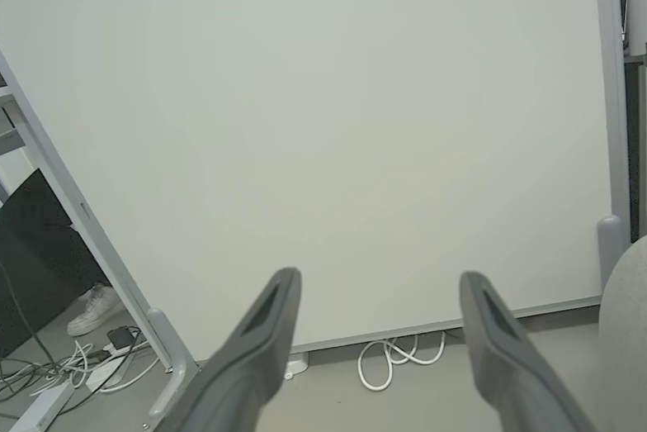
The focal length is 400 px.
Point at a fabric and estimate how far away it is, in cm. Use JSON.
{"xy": [33, 216], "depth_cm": 141.1}
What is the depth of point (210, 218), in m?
0.782
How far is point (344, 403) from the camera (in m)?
0.824
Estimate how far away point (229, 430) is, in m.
0.068
